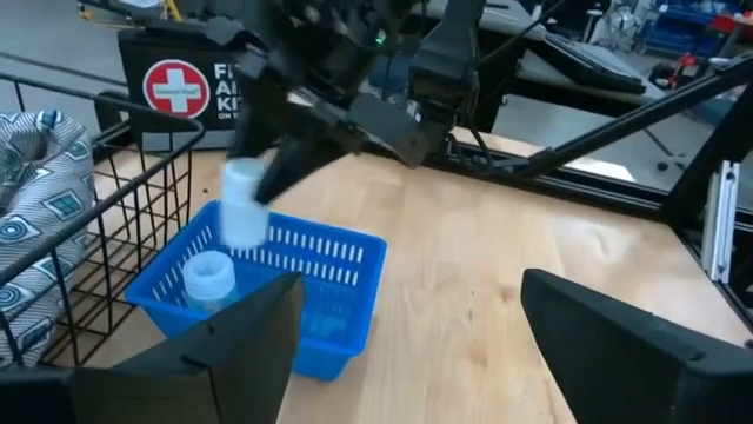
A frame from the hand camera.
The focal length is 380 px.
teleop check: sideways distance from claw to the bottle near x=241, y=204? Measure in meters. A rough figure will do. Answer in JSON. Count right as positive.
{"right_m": -0.10}
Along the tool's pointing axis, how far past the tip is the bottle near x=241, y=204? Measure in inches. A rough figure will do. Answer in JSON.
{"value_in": 5}
